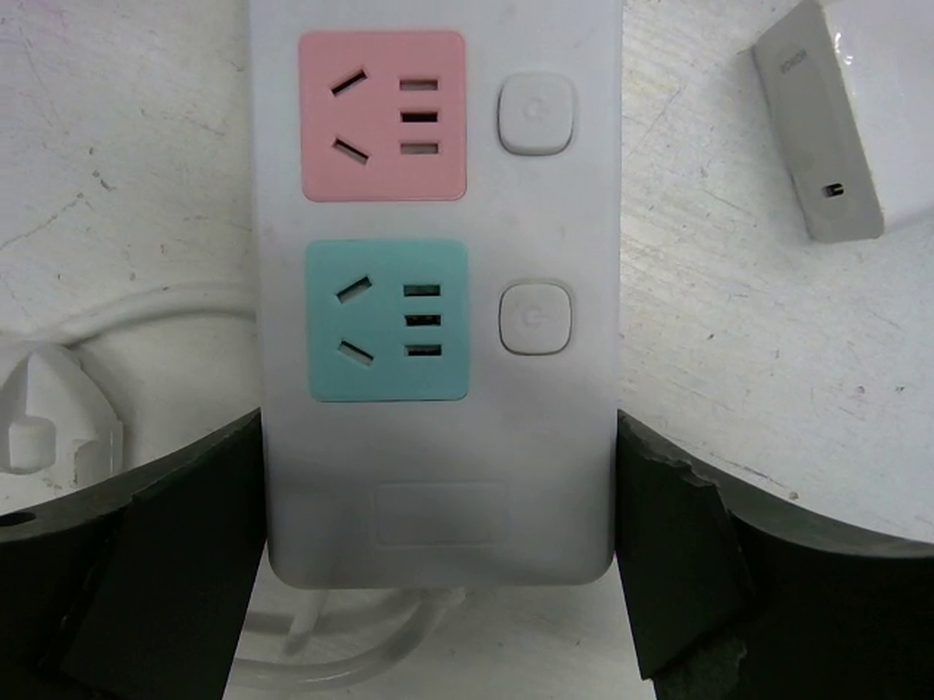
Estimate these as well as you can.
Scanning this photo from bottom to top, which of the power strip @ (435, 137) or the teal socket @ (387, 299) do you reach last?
the power strip
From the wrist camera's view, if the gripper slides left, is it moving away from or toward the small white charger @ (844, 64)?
away from
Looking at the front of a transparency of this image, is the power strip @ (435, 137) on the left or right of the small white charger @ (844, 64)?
left
